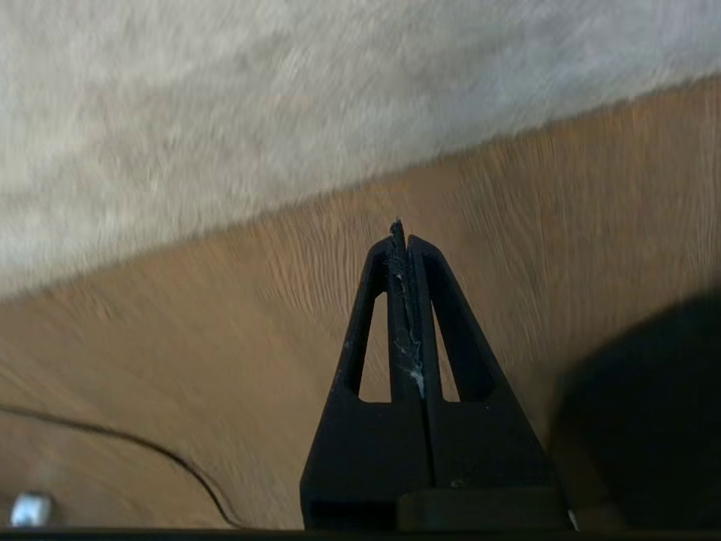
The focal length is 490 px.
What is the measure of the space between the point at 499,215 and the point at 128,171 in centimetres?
29.6

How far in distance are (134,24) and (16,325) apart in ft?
1.13

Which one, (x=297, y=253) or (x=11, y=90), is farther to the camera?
(x=297, y=253)

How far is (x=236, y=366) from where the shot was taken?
531 mm

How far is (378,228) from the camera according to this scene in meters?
0.42

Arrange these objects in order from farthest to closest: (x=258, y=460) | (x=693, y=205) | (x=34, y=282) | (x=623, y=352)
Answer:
1. (x=258, y=460)
2. (x=623, y=352)
3. (x=34, y=282)
4. (x=693, y=205)

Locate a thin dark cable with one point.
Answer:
(109, 432)

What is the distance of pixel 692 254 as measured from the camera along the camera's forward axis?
443mm

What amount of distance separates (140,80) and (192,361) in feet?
1.00

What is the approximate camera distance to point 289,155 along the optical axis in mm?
361

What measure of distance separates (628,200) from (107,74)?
405mm

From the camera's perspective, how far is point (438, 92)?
33.5 cm

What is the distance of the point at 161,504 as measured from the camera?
0.75 m

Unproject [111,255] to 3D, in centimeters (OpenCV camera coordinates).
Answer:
(-21.4, -1.3, 41.7)

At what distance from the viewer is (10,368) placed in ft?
1.73

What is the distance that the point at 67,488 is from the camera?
0.71 meters

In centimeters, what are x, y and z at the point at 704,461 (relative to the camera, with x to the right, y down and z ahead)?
(23.6, 13.2, 32.9)

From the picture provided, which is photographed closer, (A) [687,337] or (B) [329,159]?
(B) [329,159]
